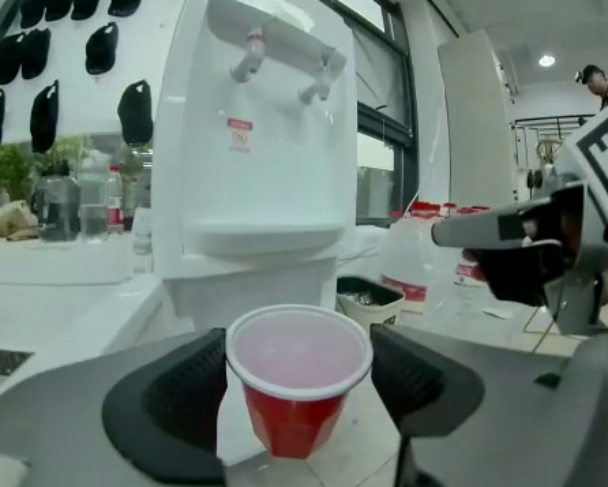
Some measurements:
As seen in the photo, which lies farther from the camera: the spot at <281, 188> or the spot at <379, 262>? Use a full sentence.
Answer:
Of the spot at <281, 188> and the spot at <379, 262>, the one farther from the camera is the spot at <379, 262>.
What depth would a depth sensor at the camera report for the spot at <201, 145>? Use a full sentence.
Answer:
The distance between the lens and the spot at <201, 145> is 20.6 cm.
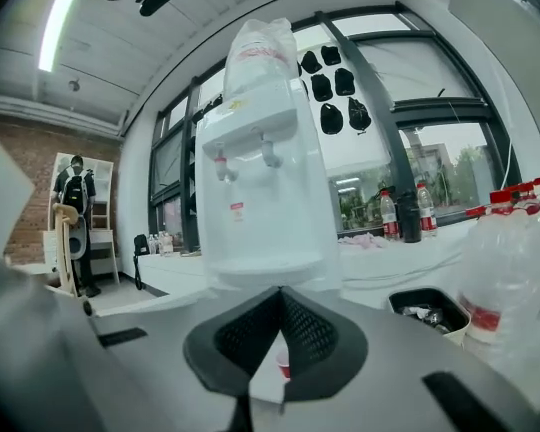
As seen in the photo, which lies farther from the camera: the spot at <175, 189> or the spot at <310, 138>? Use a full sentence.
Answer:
Of the spot at <175, 189> and the spot at <310, 138>, the one farther from the camera is the spot at <175, 189>.
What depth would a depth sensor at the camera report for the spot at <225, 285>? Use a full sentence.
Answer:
The distance between the lens and the spot at <225, 285> is 30.8 cm.
